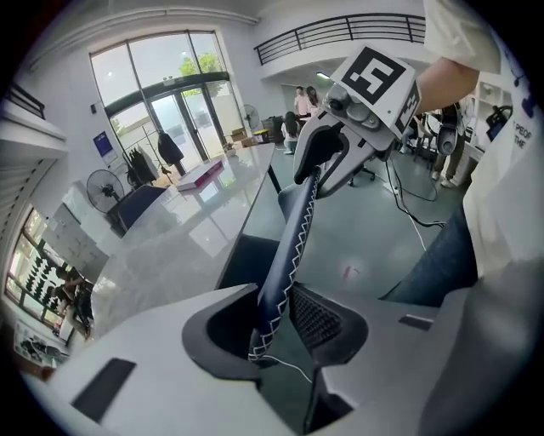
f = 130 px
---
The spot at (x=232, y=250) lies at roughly 233 mm from the camera.
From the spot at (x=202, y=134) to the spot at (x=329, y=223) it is 3854 mm.
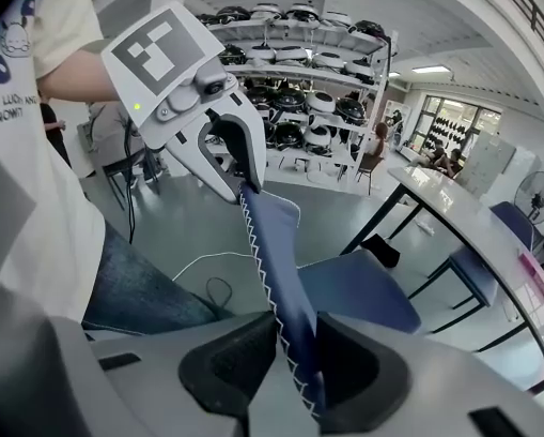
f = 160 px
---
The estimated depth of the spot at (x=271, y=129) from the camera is 1733 mm.
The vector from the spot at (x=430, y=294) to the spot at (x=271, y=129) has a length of 2165 mm.
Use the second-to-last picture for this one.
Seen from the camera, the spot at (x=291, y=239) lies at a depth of 118 mm.
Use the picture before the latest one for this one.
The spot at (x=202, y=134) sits 2898 mm from the camera.
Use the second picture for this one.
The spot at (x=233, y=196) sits 188 mm from the camera.
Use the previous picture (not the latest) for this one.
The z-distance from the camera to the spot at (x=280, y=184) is 1854 mm.
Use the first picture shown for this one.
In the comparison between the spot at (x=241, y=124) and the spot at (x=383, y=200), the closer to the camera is the spot at (x=383, y=200).
